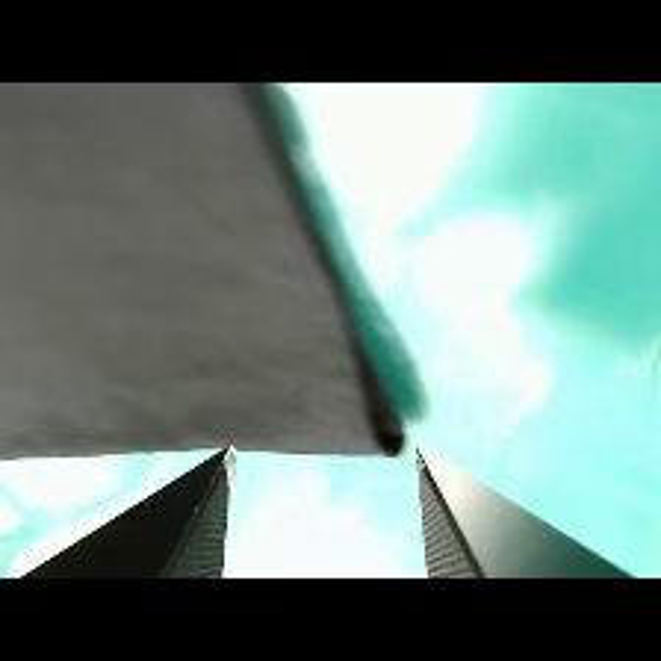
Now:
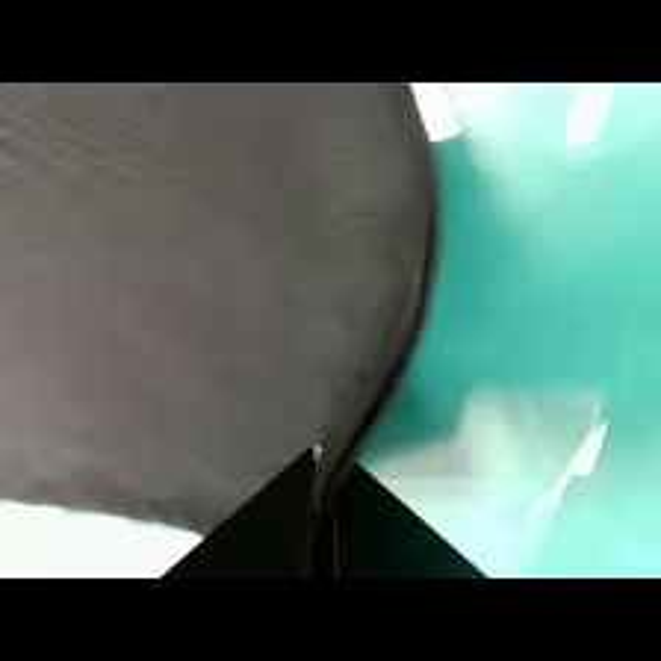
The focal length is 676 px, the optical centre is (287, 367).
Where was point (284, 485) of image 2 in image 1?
on the gripper
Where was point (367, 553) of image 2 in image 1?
on the gripper
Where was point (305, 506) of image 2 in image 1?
on the gripper
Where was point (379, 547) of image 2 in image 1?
on the gripper
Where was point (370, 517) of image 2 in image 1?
on the gripper
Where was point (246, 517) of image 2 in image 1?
on the gripper
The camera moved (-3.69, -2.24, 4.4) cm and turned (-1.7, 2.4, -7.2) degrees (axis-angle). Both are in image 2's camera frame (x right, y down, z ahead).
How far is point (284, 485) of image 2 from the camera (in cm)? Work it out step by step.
Match in image 1: it moves with the camera, so can't triangulate
Depth ≈ 14.0 cm
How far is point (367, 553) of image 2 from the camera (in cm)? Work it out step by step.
Match in image 1: it moves with the camera, so can't triangulate
Depth ≈ 11.1 cm
